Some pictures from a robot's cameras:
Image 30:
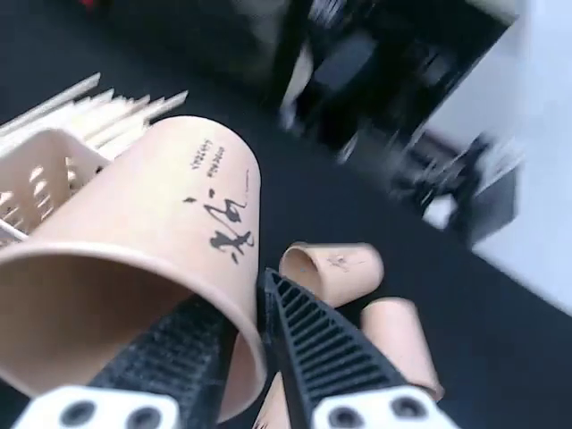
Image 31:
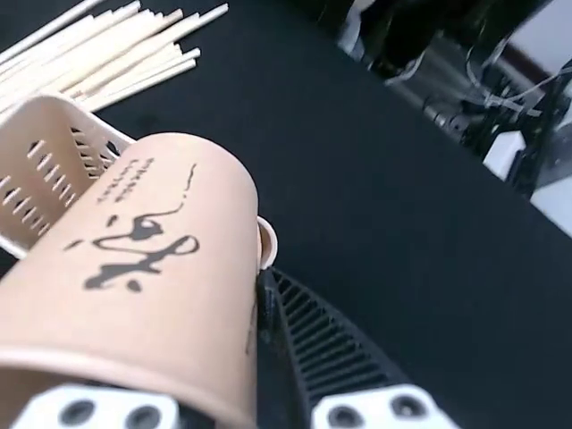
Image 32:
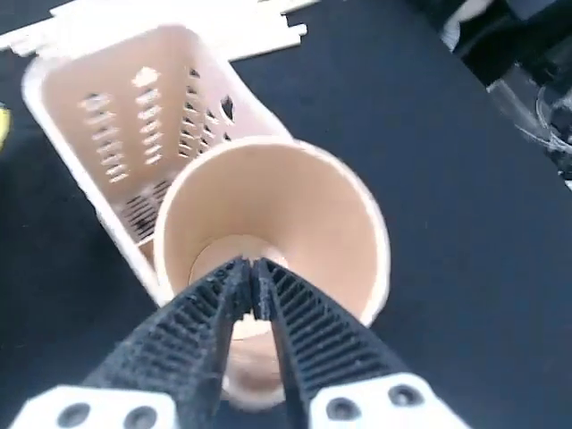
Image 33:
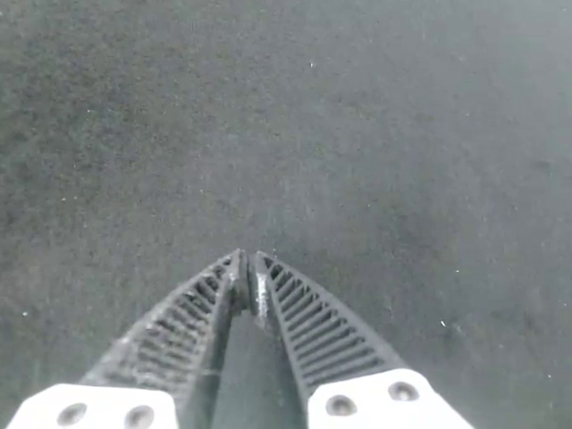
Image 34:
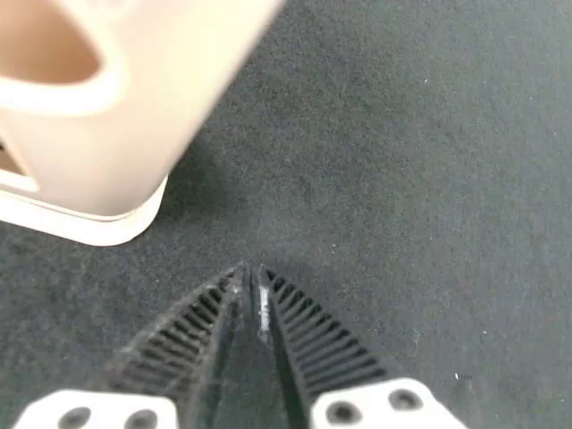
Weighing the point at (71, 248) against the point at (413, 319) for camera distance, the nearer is the point at (71, 248).
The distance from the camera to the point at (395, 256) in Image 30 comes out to 49.8 cm.
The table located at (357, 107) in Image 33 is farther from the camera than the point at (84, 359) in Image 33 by 7.1 cm.
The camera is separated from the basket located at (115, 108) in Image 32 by 22.4 cm.
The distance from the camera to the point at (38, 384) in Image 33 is 13.5 cm.
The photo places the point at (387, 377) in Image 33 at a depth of 8.0 cm.
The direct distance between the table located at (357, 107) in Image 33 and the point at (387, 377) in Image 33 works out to 15.8 cm.
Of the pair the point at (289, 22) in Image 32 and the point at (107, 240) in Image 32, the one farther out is the point at (289, 22) in Image 32.
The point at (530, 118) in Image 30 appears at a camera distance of 115.1 cm.
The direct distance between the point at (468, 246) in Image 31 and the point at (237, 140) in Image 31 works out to 26.6 cm.
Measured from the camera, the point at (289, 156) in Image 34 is 15.7 cm away.
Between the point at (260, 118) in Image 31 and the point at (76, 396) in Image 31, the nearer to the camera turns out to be the point at (76, 396) in Image 31.
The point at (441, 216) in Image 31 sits 43.5 cm from the camera.
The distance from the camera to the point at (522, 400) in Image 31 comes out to 39.3 cm.
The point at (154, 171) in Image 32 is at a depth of 29.8 cm.
